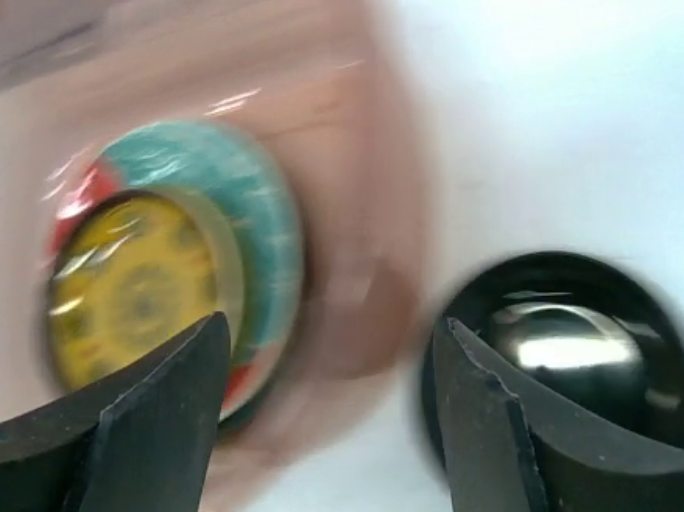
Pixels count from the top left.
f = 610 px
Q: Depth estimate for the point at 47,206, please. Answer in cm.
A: 54.8 centimetres
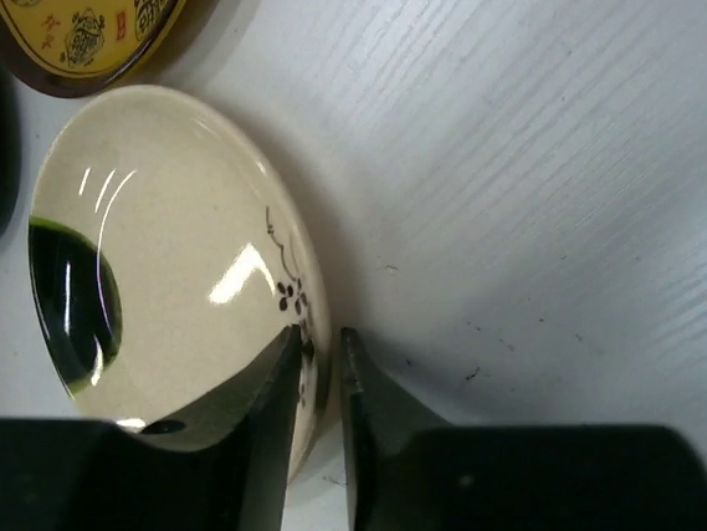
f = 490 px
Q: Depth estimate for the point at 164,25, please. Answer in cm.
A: 14.9 centimetres
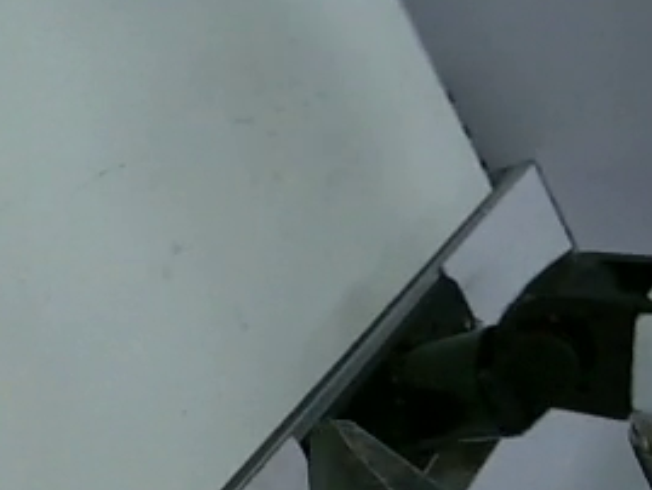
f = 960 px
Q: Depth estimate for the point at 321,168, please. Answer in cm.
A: 58.3 centimetres
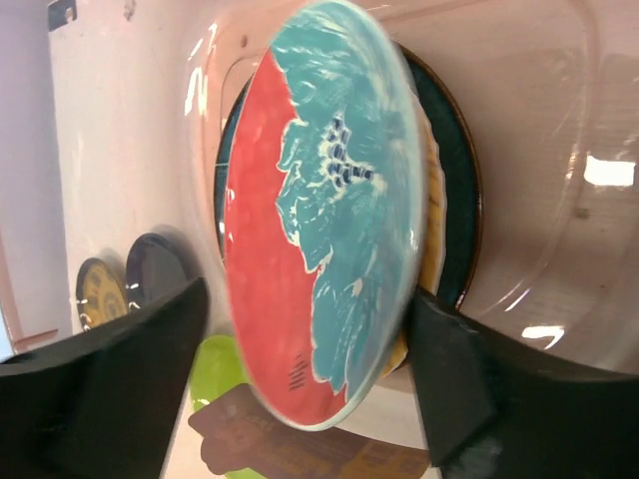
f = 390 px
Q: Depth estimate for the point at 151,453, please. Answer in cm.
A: 9.9 centimetres
